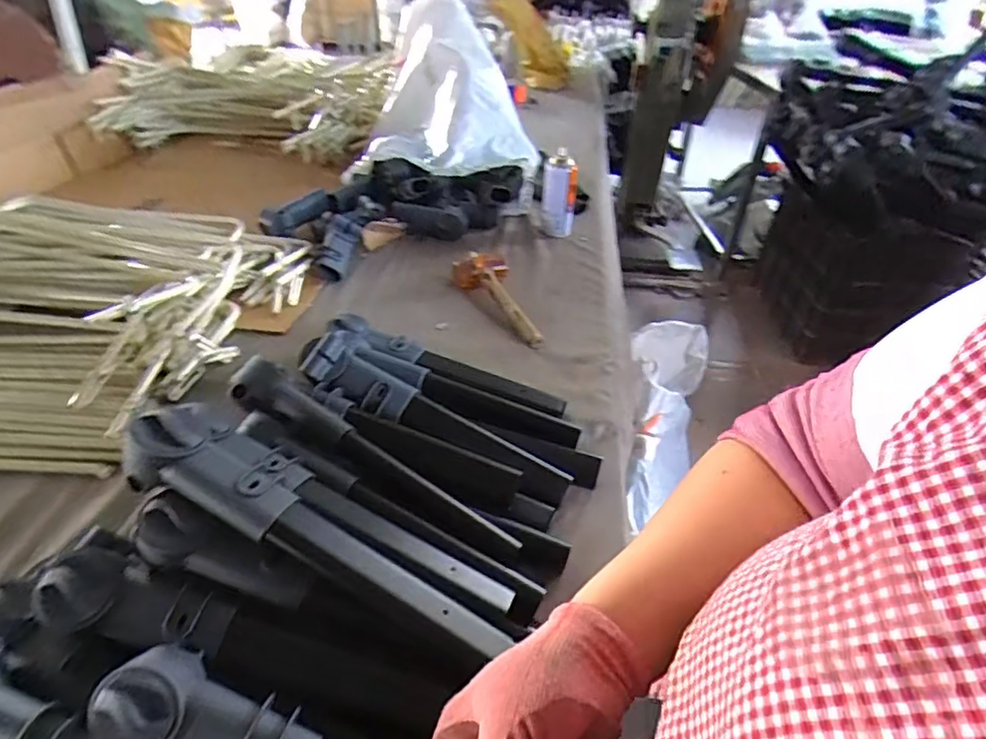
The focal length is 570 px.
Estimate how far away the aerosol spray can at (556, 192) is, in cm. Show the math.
Opposite edges: (562, 147), (556, 237)
Actual size across the line of sight ~ 19.9 cm
Size in the image = sqrt((562 - 556)**2 + (237 - 147)**2) = 90 px
Distance from the camera = focal length * actual size / size in the image = 570 * 19.9 / 90 = 126.0 cm
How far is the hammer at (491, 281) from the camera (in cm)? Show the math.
Opposite edges: (452, 264), (543, 338)
Actual size across the line of sight ~ 21.1 cm
Size in the image = sqrt((543 - 452)**2 + (338 - 264)**2) = 117 px
Distance from the camera = focal length * actual size / size in the image = 570 * 21.1 / 117 = 102.8 cm
